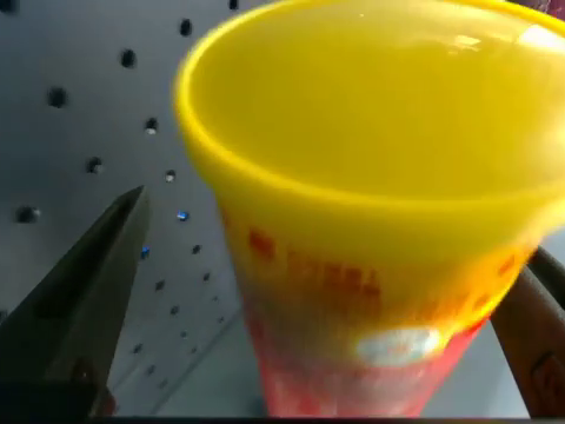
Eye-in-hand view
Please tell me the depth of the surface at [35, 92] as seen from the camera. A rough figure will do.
11 cm
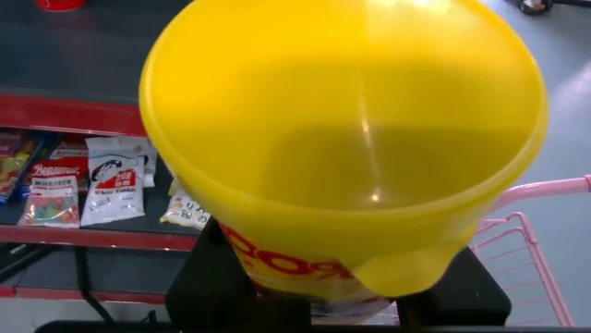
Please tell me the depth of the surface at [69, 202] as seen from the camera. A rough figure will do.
69 cm
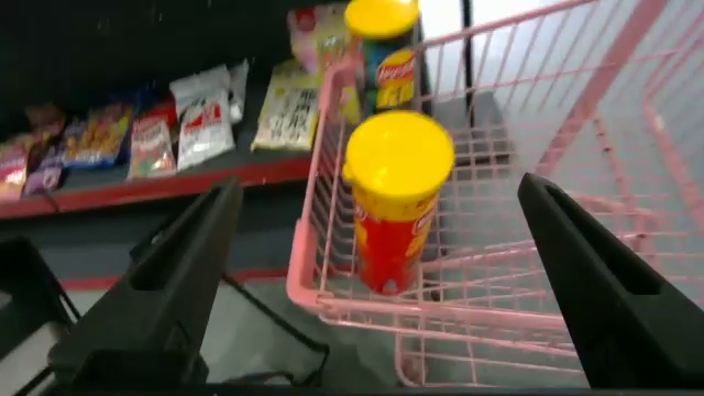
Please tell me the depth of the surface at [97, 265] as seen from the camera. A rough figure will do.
123 cm
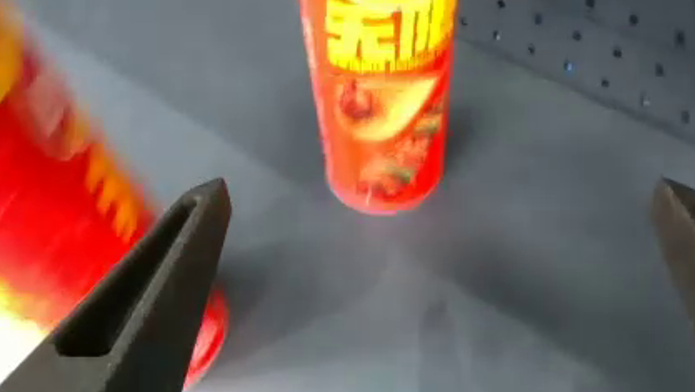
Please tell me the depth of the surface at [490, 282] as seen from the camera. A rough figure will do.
26 cm
